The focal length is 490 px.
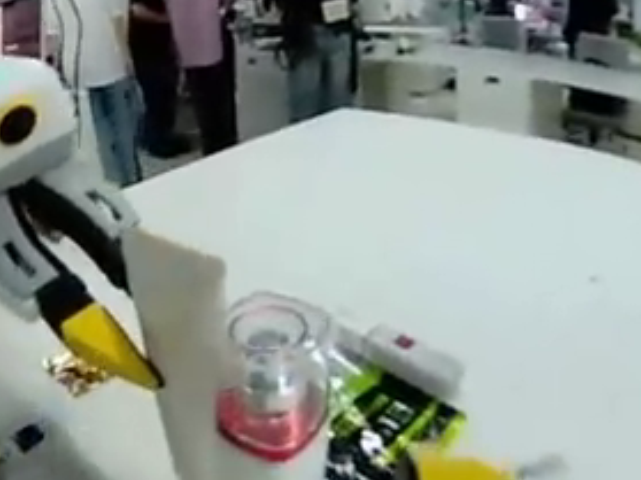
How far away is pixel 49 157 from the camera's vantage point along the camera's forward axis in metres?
0.22

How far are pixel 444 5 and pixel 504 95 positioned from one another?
3.28 metres

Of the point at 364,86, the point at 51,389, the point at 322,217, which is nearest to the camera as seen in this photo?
the point at 51,389

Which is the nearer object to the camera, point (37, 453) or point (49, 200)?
point (49, 200)

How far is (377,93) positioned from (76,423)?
3068 millimetres

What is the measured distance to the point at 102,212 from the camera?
22.9cm

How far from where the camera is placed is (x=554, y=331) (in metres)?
0.41

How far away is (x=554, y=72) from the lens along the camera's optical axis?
221.8 centimetres

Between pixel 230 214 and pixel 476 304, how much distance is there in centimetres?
35.5

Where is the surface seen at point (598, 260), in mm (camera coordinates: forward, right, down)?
(521, 344, 23)

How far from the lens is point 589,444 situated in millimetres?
291

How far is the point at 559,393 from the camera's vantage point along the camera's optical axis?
13.37 inches

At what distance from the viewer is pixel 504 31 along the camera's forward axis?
11.862 ft

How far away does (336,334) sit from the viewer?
15.66 inches

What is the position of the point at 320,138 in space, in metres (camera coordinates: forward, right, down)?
(0.975, 0.004, -0.205)

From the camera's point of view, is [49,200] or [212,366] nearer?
[212,366]

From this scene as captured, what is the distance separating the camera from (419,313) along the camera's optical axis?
444 mm

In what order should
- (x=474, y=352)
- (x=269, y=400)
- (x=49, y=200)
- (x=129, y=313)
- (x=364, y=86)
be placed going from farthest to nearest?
(x=364, y=86) > (x=129, y=313) > (x=474, y=352) > (x=49, y=200) > (x=269, y=400)

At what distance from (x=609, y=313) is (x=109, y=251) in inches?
18.08

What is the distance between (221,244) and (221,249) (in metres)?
0.01

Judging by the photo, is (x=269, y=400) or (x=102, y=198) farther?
(x=102, y=198)

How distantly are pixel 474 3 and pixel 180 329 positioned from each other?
5.46 metres

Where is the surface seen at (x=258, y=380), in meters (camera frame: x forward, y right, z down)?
(0.161, -0.020, 0.048)
